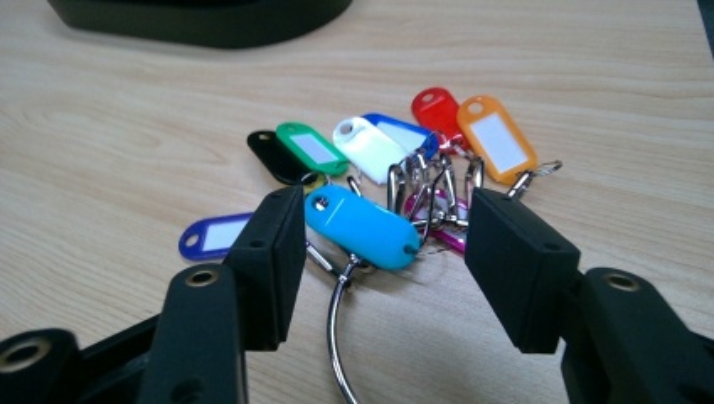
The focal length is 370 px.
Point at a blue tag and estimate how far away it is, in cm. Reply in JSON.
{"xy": [352, 223], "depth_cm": 14.1}
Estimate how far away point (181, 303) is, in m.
0.061
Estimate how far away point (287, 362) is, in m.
0.128
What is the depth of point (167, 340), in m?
0.054
